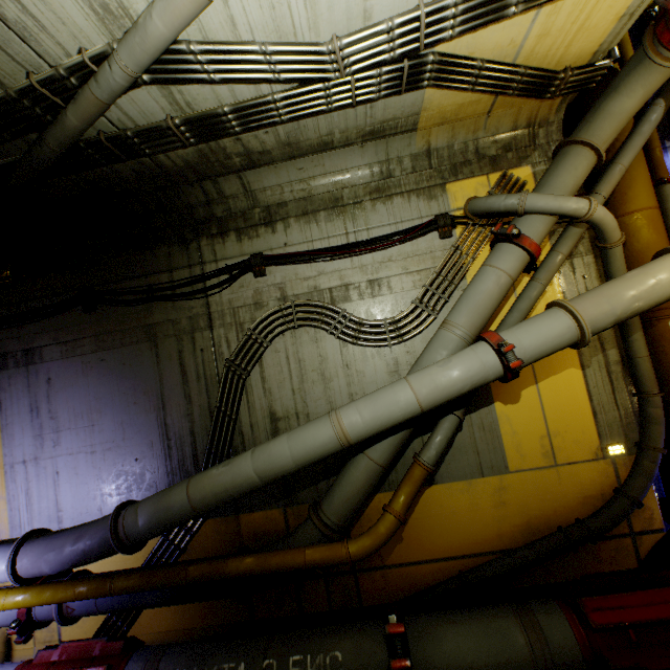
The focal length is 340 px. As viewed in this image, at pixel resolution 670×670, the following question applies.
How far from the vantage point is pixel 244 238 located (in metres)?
5.55

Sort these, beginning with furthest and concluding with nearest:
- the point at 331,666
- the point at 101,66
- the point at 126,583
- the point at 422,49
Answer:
the point at 126,583 → the point at 331,666 → the point at 422,49 → the point at 101,66

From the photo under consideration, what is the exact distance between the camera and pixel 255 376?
5352 mm

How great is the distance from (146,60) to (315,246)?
9.79 ft

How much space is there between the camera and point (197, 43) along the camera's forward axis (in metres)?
3.06

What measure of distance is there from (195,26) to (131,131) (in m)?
1.51

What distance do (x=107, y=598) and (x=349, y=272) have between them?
5.71 m

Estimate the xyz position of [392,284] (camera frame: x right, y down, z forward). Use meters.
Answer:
(0.90, -0.80, 5.26)

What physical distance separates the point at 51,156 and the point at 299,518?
18.7 ft

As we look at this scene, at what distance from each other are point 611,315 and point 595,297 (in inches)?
10.2

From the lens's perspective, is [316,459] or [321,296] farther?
[321,296]

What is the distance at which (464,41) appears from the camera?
3660mm

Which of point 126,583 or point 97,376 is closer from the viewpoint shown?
point 126,583

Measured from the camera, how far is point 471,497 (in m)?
4.90

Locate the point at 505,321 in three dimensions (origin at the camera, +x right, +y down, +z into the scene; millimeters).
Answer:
(2392, -184, 4711)

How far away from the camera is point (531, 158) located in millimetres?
5211

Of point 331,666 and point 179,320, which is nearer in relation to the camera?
point 331,666

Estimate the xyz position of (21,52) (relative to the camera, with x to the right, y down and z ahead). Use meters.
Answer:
(-2.79, -2.51, 2.98)

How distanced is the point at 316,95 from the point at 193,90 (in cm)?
136

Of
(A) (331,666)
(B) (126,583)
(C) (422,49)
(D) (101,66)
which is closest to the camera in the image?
(D) (101,66)

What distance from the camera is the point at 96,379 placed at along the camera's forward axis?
5.60m

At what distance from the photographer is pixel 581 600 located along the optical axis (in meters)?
3.78

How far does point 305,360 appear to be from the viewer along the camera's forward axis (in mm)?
5297
